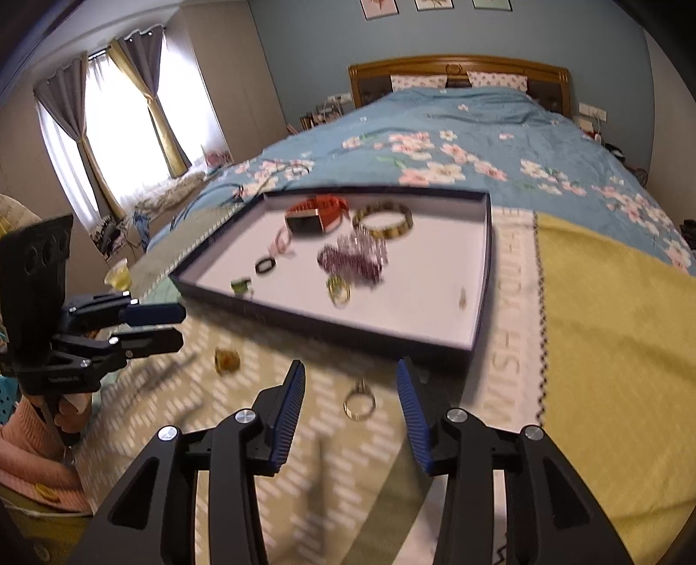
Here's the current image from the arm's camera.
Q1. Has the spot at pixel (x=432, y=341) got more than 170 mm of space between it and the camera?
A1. no

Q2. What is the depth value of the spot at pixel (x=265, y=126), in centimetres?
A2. 224.8 cm

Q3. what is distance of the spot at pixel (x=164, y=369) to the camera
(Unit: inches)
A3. 7.7 in

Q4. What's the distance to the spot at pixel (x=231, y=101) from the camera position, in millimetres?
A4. 1808 mm

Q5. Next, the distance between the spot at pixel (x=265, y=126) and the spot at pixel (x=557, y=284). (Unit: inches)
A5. 116.0 in

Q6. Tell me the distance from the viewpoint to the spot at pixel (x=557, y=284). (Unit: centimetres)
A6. 16.8 cm

